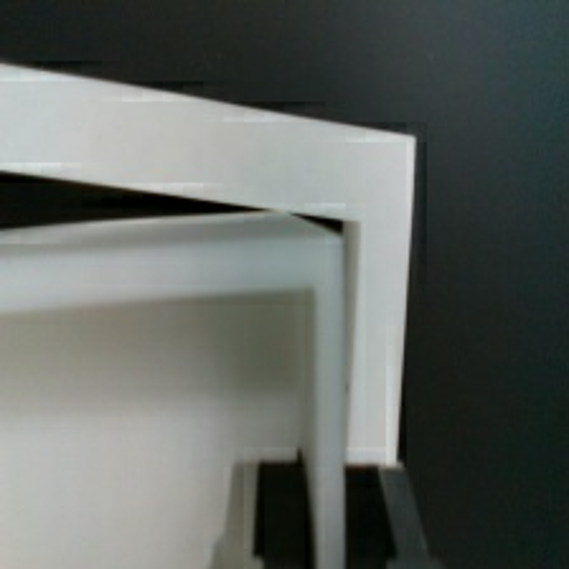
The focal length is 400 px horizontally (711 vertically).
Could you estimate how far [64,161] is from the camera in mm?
138

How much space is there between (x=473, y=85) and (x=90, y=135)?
161 millimetres

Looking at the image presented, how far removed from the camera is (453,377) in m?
0.191

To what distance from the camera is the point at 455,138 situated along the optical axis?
184mm

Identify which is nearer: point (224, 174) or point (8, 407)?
point (8, 407)

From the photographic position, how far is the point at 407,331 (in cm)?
18.7

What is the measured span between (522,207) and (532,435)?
0.208 feet

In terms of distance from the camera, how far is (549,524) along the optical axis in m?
0.202

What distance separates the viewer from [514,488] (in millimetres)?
198

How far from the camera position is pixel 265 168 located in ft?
0.478

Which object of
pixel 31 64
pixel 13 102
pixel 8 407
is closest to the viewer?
pixel 8 407

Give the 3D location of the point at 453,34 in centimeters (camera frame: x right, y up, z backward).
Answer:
(7.4, 6.2, -18.1)

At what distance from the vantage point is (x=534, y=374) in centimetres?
19.6

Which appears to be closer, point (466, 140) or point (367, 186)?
point (367, 186)

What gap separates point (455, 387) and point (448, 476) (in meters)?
0.025

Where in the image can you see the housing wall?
(339,382)

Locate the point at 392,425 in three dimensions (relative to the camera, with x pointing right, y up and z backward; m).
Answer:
(0.040, -0.032, -0.156)

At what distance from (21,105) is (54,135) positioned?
0.012m
